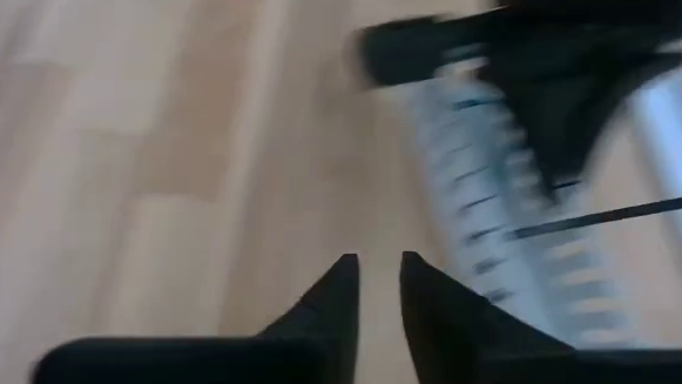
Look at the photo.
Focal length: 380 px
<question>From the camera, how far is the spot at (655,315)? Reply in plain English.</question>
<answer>The distance from the camera to the spot at (655,315) comes out to 8.4 inches.</answer>
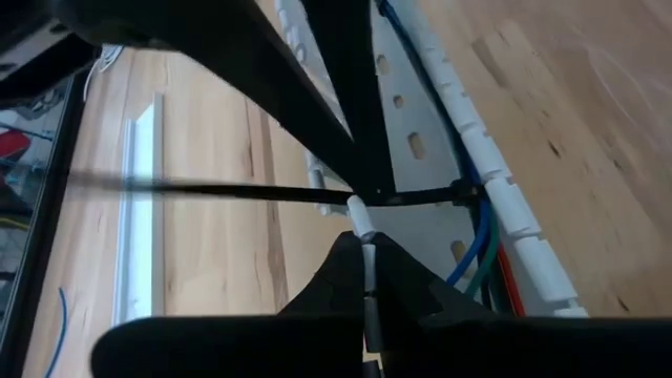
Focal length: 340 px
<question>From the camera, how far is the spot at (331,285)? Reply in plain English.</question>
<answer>The distance from the camera to the spot at (331,285) comes out to 2.8 inches.</answer>
